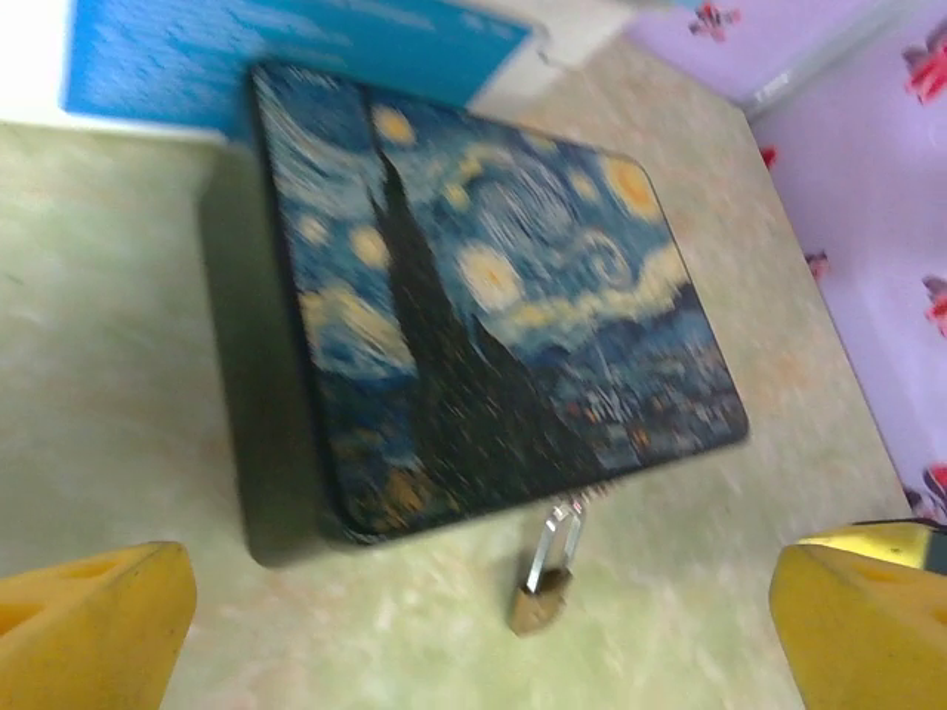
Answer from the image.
What's the z-distance of the Starry Night box at (465, 332) from the camera (centimetres)?
about 21.7 cm
What translation of the gripper, in its own frame, lands the fingertips on the small brass padlock at (540, 595) (centimetres)?
right: 2.8 cm / down: 15.4 cm / forward: 11.0 cm
Left/right offset of the Starry Night box at (465, 332) with respect to the end effector (centimetres)?
left: 0.7 cm
